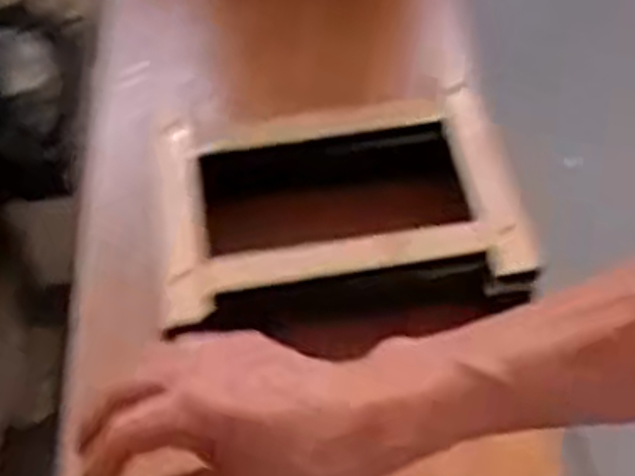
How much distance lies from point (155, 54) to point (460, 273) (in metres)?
0.410

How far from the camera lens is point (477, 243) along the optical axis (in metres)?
0.682

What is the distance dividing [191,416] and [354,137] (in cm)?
33.8

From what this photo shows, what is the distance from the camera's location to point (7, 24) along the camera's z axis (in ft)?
5.153

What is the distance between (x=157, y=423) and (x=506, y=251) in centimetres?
29.6

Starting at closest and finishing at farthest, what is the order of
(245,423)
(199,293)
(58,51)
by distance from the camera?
1. (245,423)
2. (199,293)
3. (58,51)

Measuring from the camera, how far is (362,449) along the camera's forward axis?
1.509 feet

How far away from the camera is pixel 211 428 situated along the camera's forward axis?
45.8 centimetres

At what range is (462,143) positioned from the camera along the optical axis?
2.448 ft

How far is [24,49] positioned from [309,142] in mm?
939

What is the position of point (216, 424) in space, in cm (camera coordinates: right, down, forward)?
(-4.4, 8.1, 45.7)

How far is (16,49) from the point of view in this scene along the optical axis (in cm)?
156.2

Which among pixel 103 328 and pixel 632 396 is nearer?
pixel 632 396

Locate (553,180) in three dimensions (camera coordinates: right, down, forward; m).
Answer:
(0.473, -0.115, 2.096)

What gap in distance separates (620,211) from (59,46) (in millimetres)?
1130

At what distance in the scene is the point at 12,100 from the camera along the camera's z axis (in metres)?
1.553

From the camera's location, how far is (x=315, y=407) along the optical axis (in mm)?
463

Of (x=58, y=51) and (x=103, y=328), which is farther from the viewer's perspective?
(x=58, y=51)

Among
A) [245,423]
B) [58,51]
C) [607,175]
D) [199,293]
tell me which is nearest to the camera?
[245,423]

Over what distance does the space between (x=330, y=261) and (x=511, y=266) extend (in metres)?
0.116

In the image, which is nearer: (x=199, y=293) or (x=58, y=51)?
(x=199, y=293)

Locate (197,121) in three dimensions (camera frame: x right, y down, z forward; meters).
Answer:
(-0.089, -0.087, 0.785)

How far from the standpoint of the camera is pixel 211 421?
0.457m
